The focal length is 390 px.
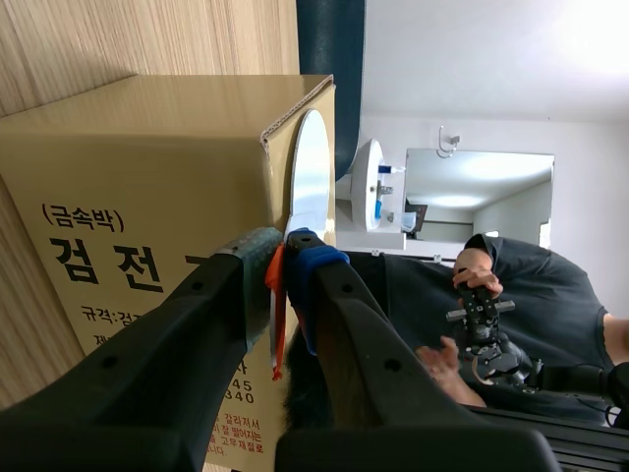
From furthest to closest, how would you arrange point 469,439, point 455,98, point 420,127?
point 420,127, point 455,98, point 469,439

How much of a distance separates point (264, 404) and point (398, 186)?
2470mm

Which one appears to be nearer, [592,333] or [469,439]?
[469,439]

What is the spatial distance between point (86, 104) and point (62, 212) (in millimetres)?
44

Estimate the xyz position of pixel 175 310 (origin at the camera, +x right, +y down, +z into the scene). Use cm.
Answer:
(-2.8, 1.5, 7.4)

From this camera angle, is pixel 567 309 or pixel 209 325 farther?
pixel 567 309

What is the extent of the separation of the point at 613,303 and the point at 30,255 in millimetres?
2837

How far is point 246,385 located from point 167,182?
9.0 centimetres

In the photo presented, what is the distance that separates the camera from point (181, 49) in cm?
23.5

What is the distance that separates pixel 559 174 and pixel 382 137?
1121 mm

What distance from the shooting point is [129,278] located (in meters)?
0.142

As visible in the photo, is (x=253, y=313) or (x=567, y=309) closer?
(x=253, y=313)

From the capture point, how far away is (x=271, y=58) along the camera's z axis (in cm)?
39.1

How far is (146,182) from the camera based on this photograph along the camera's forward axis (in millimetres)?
117

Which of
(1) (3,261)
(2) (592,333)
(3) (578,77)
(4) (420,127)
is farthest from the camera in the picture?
(4) (420,127)

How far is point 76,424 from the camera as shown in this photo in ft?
0.165

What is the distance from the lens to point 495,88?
207.0 centimetres

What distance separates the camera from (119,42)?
0.603 ft

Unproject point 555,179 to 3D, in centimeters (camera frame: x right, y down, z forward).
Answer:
(145.3, -33.4, 235.2)

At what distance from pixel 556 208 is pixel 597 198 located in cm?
23.1

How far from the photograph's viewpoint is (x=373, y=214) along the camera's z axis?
2.451 metres

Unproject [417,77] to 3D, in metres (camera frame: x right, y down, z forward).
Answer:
(0.521, -0.842, 2.063)

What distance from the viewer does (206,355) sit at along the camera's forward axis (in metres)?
0.080
